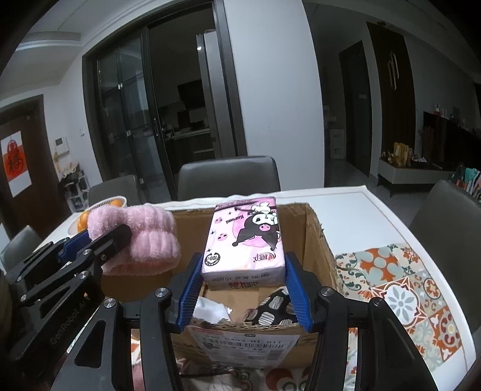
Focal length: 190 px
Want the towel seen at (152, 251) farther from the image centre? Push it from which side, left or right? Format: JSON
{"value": "right"}
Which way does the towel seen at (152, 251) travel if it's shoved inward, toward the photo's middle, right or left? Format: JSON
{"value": "right"}
